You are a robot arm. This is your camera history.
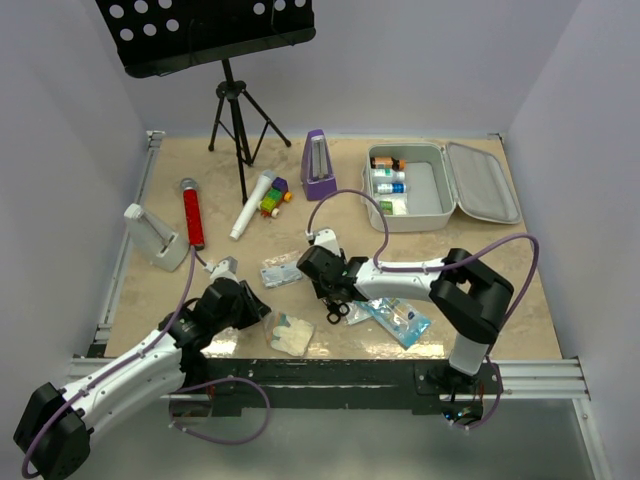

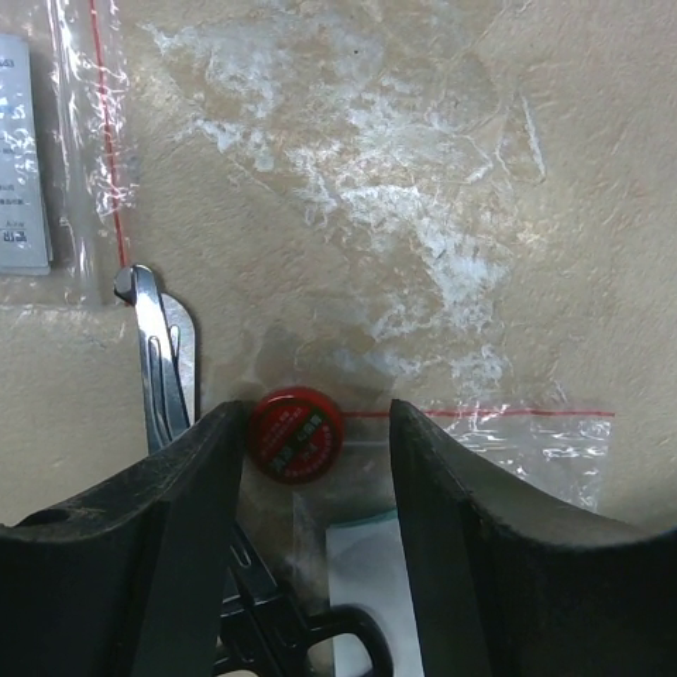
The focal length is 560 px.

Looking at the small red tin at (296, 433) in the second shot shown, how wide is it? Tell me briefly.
It measures about 1.0 in.
